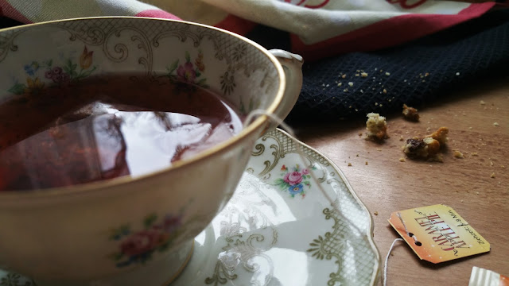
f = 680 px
What's the minimum gripper opening that fits around the yellow tea bag tag, in millimetres? Return JSON.
Answer:
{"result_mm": 23}
From the image, estimate how long the caramel colored crumb at pixel (427, 146) really is. Measure in millimetres. Return JSON.
Answer:
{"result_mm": 20}
Need depth of the yellow tea bag tag from the camera. Measure in millimetres. Return JSON.
Answer:
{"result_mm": 264}
Depth estimate for the caramel colored crumb at pixel (427, 146), please. Measure in millimetres. Return JSON.
Answer:
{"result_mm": 308}
What's the span of the yellow tea bag tag along its longest direction, in millimetres? Return JSON.
Answer:
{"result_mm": 41}
